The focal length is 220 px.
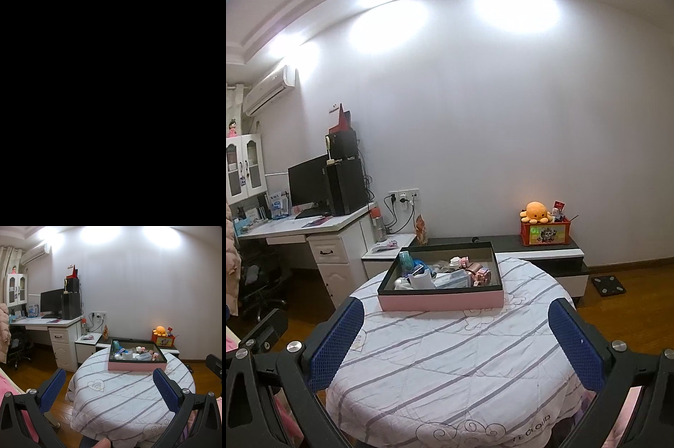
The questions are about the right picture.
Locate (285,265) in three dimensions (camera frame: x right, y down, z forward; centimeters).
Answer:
(-198.9, 46.5, 209.7)

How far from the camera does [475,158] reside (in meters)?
1.472

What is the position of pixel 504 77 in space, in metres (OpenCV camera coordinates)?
(0.367, -1.021, 1.253)

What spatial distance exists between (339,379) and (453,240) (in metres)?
1.348

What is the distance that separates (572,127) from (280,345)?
264.6cm

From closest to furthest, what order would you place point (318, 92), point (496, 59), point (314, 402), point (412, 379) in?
point (314, 402)
point (412, 379)
point (496, 59)
point (318, 92)

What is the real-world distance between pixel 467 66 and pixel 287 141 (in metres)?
1.760

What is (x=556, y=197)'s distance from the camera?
1.466 m

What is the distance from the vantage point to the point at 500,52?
3.919 ft

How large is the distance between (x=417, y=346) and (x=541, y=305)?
0.273m

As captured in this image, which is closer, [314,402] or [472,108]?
[314,402]

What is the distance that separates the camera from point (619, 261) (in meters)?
1.514

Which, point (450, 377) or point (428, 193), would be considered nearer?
point (450, 377)

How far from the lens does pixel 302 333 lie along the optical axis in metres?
1.227

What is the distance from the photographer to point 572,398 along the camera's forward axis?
0.227 metres

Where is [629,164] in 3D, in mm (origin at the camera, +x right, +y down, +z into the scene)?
(1396, -494, 1270)

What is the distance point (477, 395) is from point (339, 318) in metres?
0.281

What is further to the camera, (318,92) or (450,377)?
(318,92)

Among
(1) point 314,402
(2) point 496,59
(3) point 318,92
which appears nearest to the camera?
(1) point 314,402

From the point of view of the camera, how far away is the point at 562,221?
53.67 inches

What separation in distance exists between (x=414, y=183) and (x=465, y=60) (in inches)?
39.24

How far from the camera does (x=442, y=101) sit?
1371 millimetres

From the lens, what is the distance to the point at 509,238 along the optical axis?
153.7 cm
